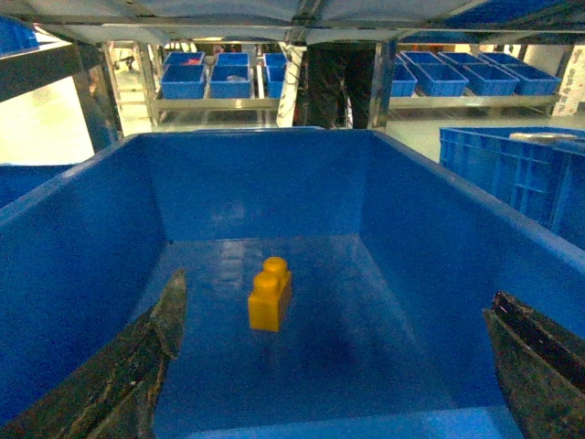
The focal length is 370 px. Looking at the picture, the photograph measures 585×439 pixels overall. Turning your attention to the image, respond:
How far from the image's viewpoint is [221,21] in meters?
0.54

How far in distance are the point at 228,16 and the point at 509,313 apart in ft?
1.86

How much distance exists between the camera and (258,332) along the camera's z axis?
39.5cm

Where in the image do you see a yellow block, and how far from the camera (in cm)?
(271,294), 37.6 cm

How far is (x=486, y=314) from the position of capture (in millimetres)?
102

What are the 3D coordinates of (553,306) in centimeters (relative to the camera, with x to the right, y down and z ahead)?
(13.7, 4.3, 20.4)

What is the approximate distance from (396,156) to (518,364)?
382 mm

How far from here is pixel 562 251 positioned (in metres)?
0.20

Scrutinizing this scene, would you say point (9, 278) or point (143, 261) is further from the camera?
point (143, 261)

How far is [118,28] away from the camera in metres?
0.60

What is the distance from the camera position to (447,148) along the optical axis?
94.7 centimetres

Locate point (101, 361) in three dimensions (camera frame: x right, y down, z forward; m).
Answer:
(-0.041, 0.027, 0.074)

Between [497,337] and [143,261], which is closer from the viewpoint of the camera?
[497,337]

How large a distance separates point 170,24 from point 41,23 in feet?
0.66

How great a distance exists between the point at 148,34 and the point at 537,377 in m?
0.76

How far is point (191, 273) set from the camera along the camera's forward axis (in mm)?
496

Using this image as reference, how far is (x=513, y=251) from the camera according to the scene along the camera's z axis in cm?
23.5

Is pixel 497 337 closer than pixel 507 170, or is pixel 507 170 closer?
pixel 497 337
